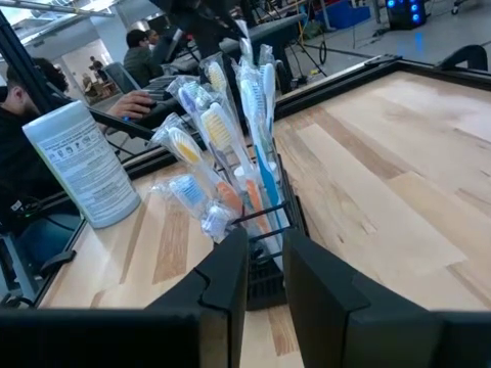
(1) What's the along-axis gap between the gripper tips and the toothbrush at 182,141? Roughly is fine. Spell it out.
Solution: Thirteen centimetres.
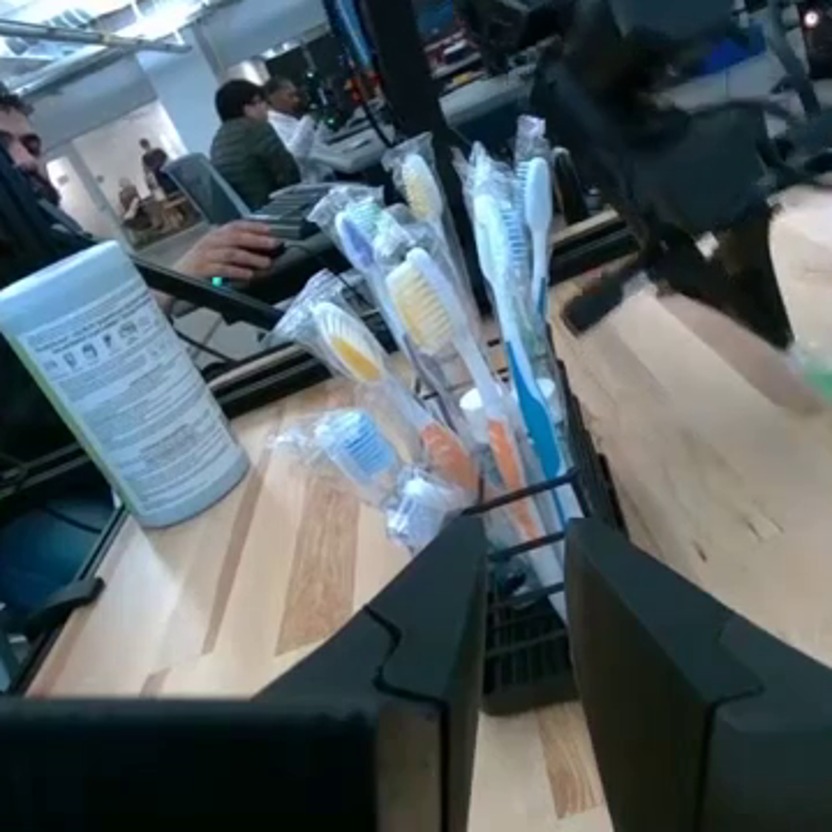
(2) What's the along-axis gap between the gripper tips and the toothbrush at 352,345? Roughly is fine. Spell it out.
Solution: Thirteen centimetres.
